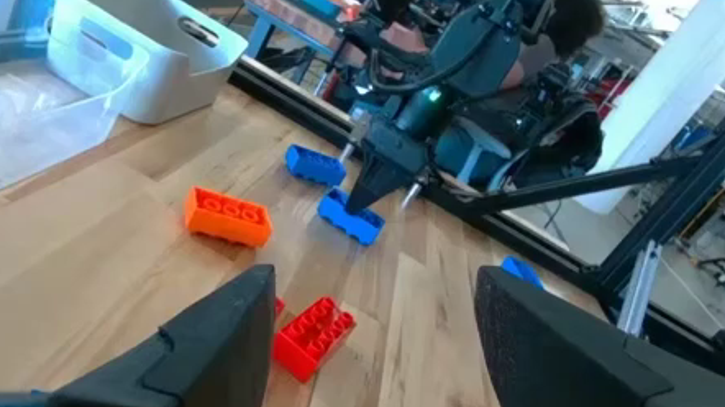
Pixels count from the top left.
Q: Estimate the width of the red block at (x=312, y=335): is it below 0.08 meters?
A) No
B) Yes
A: B
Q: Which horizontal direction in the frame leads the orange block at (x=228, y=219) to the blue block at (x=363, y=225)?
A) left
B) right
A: B
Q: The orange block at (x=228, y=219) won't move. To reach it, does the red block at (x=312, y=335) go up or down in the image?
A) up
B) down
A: A
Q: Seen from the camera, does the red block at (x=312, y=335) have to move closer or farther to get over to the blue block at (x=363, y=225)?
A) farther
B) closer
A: A
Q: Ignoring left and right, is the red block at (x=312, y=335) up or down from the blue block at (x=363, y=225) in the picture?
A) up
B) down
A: B
